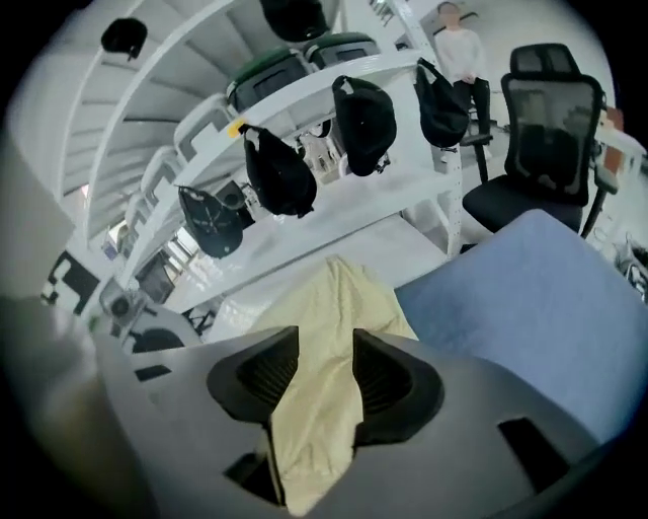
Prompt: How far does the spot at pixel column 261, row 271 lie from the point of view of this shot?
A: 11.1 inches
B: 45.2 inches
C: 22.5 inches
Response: C

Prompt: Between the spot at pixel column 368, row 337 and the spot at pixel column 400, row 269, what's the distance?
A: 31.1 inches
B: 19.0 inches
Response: A

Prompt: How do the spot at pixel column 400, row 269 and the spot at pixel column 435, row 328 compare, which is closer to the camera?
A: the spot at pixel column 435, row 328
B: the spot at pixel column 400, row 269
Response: A

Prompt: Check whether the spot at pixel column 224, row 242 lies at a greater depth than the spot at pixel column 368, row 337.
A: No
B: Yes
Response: B

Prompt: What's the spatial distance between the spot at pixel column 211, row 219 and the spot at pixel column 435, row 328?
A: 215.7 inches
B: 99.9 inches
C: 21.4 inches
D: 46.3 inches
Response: C

